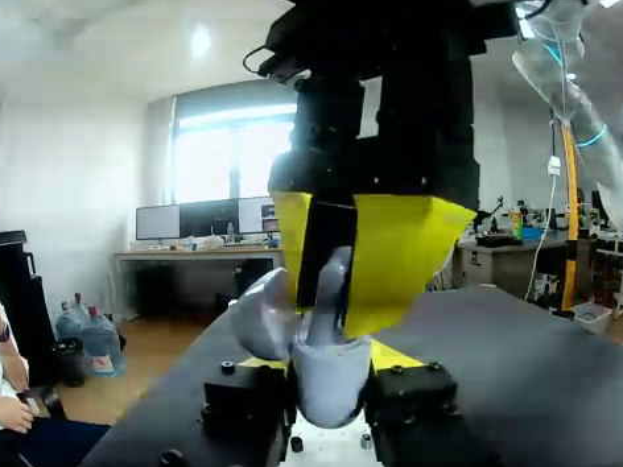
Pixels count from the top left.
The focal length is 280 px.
How far is the point at x=392, y=288 from where the picture was taken?
Approximately 6 cm.

Please tell me the depth of the point at x=222, y=128 as seen from the camera.
Approximately 292 cm.

What's the camera depth reading for the point at x=180, y=107?
Approximately 287 cm.

Camera distance of the point at x=157, y=317?
Approximately 249 cm.

Tell which is farther away: the point at x=305, y=178 or the point at x=251, y=85.
The point at x=251, y=85.

Quick one: depth of the point at x=310, y=246?
Approximately 9 cm.

